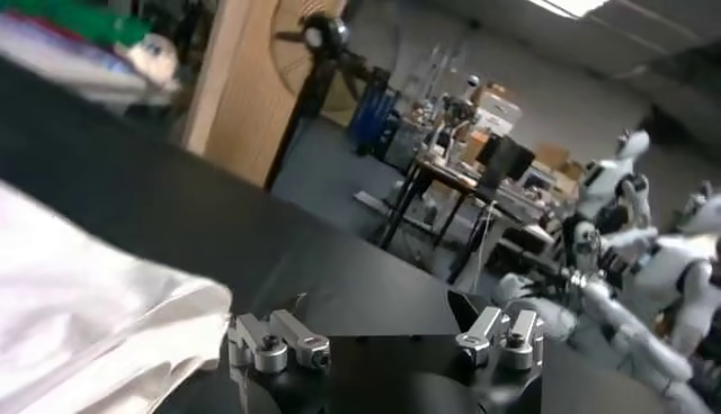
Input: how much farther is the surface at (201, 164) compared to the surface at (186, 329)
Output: 0.29 metres
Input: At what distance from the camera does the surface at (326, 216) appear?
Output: 2.85 metres
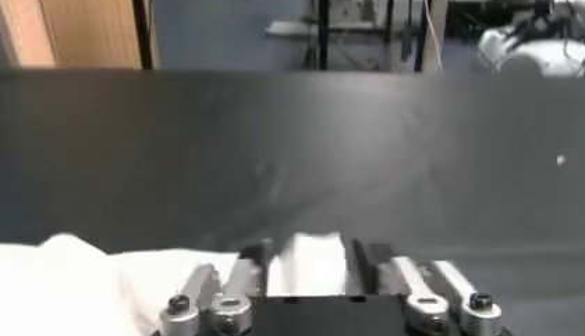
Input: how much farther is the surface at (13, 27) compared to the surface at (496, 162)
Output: 0.63 metres
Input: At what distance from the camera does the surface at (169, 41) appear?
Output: 3.26 metres
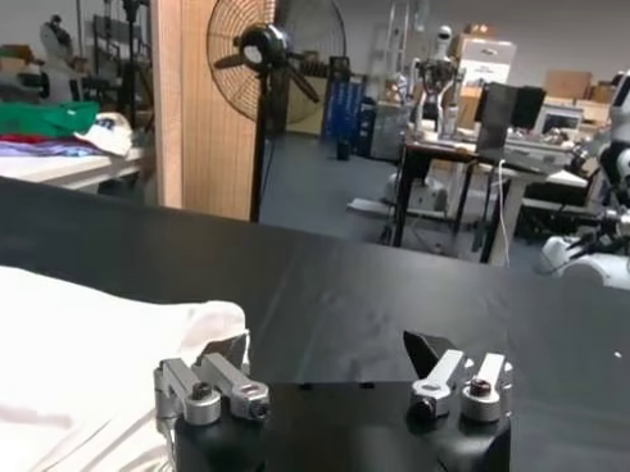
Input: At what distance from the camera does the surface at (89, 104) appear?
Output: 1.10 metres
